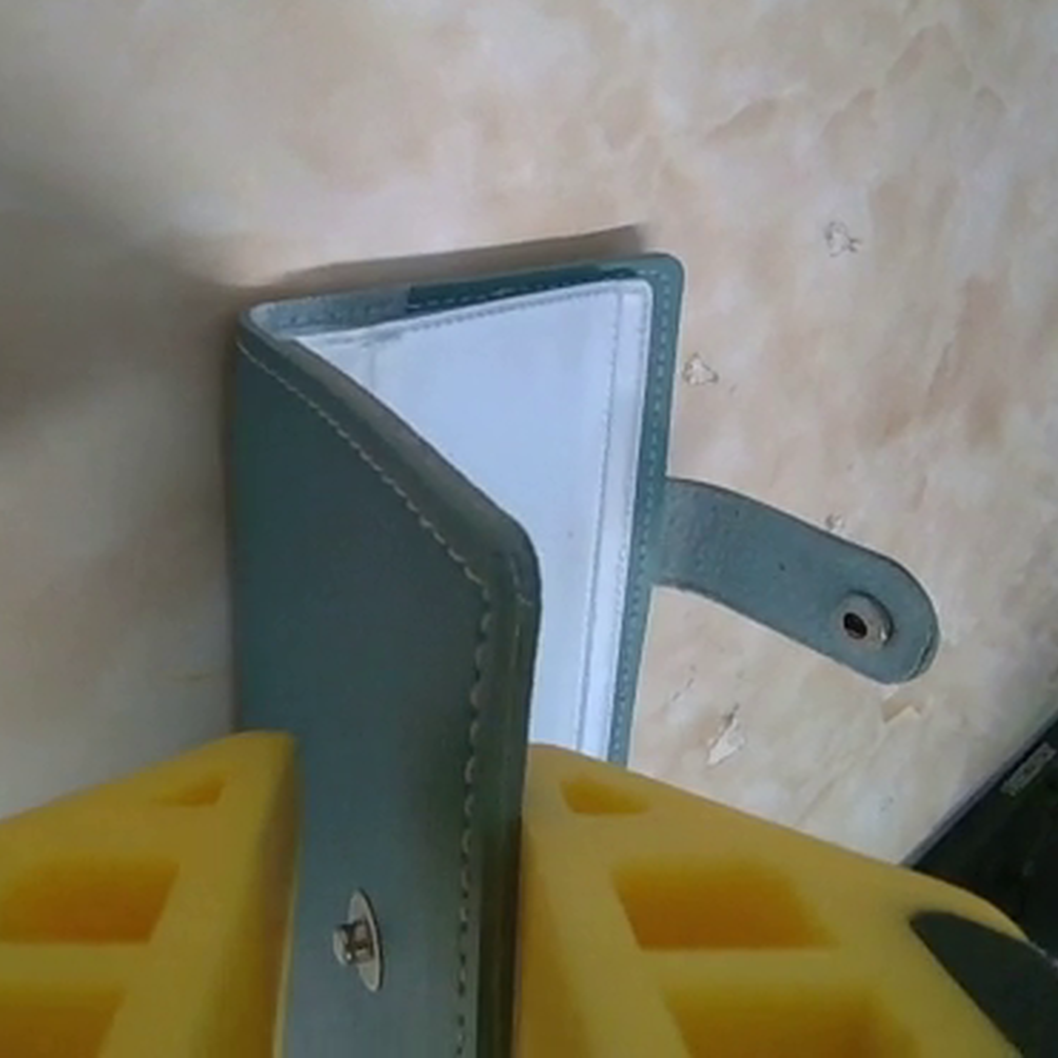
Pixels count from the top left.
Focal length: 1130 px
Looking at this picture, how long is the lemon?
I can't tell, because I don't see any lemon.

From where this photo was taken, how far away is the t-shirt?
The camera can't see the t-shirt from here.

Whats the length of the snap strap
48 millimetres

